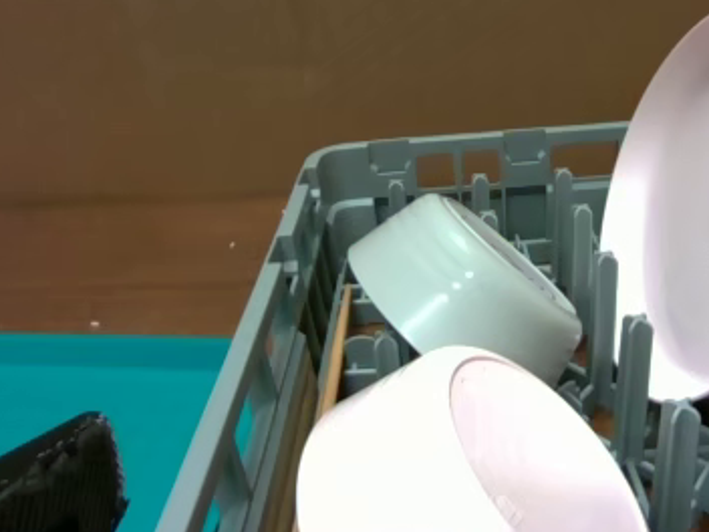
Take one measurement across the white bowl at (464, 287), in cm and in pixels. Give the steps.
Actual size ≈ 10.3 cm
Edge pixels: (383, 223), (555, 382)
Size in pixels = sqrt((555 - 383)^2 + (382 - 223)^2) = 234 px
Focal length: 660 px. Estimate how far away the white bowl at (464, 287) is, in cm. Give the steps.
Distance = focal length * actual size / size in pixels = 660 * 10.3 / 234 = 29.1 cm
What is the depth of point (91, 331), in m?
0.454
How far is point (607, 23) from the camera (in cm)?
54.8
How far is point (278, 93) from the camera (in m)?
0.595
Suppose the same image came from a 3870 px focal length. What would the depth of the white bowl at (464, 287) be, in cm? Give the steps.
Distance = focal length * actual size / size in pixels = 3870 * 10.3 / 234 = 170.3 cm
